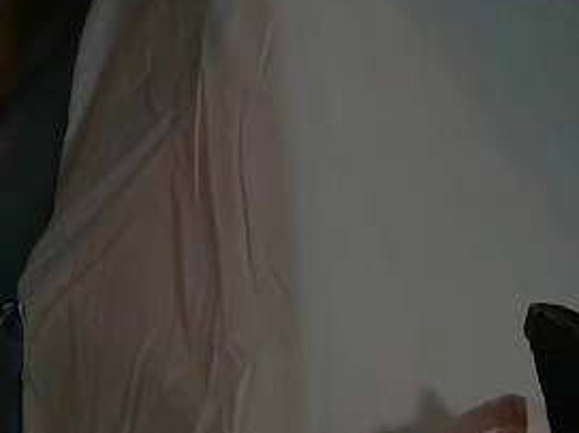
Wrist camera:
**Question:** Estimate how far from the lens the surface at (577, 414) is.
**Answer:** About 4.1 in.

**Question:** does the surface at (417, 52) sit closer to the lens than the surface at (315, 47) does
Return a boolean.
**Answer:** False

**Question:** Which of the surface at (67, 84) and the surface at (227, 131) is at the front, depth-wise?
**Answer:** The surface at (227, 131).

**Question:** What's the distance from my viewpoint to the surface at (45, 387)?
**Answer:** About 19.7 in.

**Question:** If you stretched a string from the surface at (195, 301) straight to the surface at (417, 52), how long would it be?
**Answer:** About 11.2 in.

